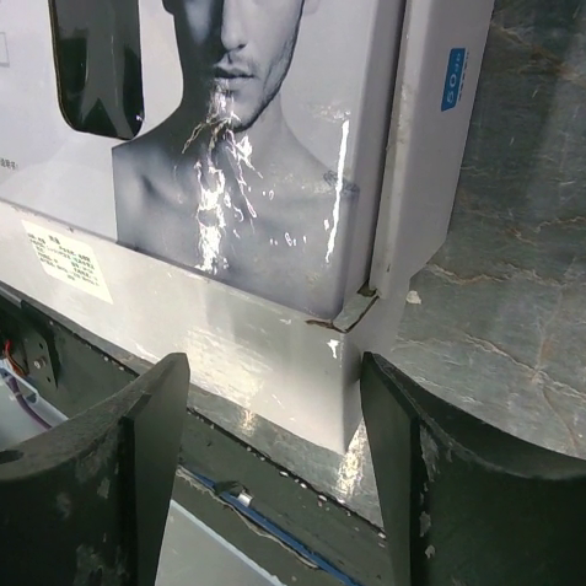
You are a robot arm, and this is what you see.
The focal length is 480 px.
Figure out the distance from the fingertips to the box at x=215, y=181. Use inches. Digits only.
2.3
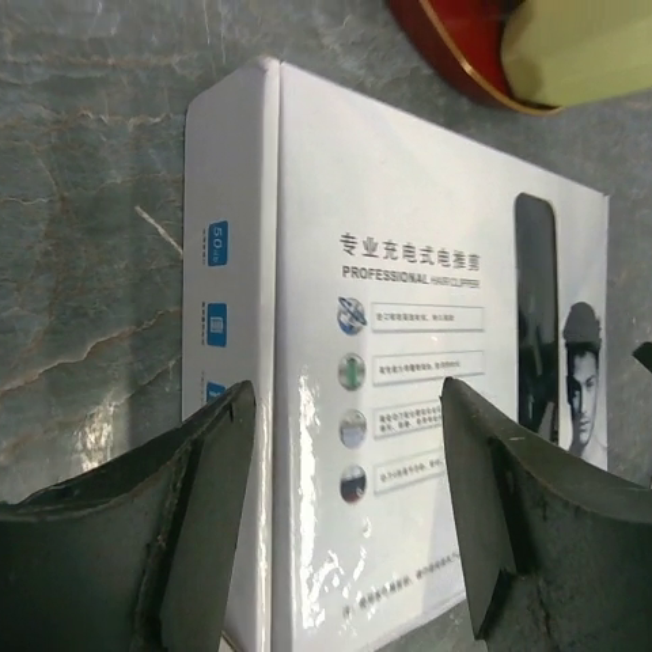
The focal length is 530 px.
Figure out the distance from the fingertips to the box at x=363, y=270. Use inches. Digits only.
2.4
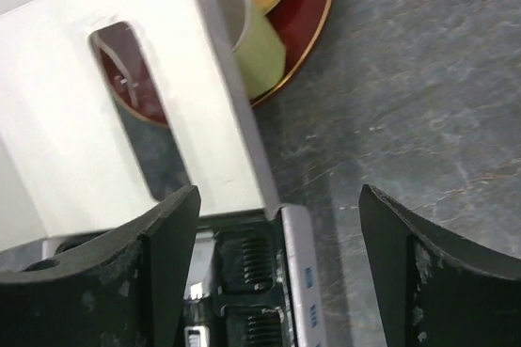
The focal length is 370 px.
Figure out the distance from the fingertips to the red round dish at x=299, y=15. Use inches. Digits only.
10.7
